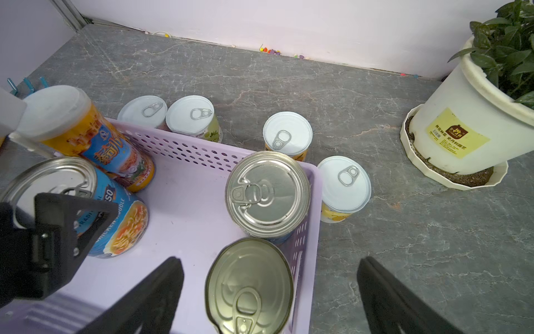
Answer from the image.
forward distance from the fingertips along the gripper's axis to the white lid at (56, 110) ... 125 millimetres
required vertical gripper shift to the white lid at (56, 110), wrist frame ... up: 47 millimetres
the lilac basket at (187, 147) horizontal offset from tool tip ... left: 118 millimetres
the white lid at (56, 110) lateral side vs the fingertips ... left
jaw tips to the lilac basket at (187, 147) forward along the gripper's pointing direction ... 187 millimetres
